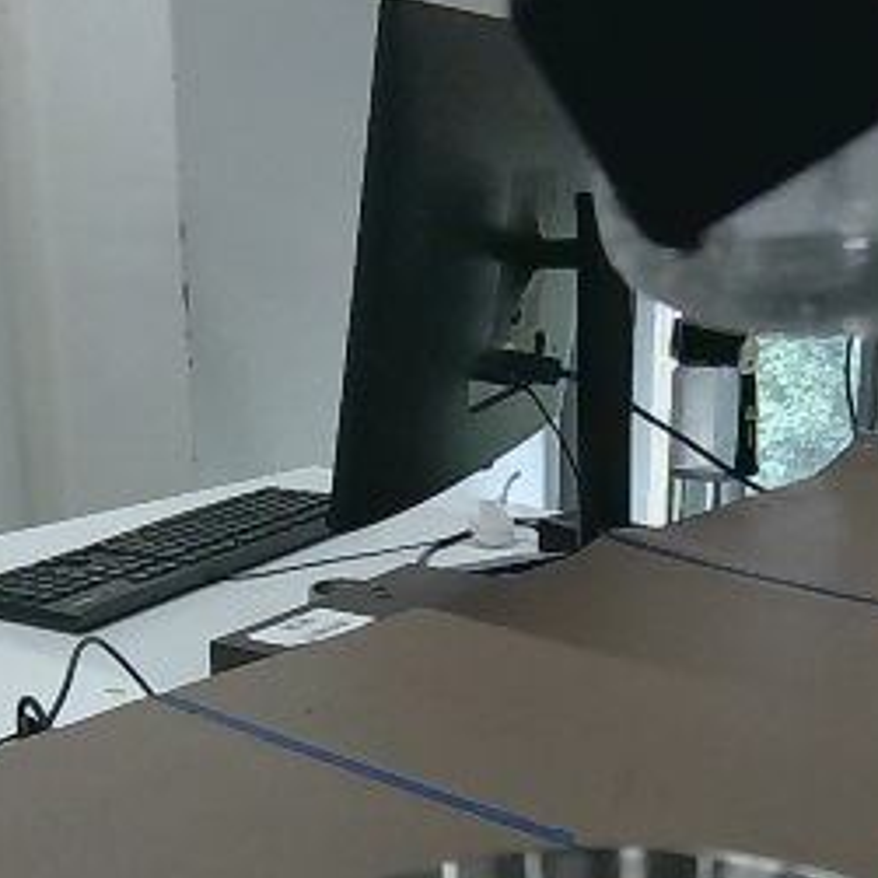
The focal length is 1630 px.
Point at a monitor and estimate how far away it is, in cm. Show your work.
Pixel: (491, 306)
Opposite edges: (480, 471), (496, 20)
Size in pixels = sqrt((496 - 480)^2 + (471 - 20)^2) = 451 px
Physical size: about 31.7 cm
Depth = focal length * physical size / size in pixels = 1630 * 31.7 / 451 = 114.6 cm
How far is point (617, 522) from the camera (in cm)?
123.0
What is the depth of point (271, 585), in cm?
139.1
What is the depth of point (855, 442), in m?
1.395
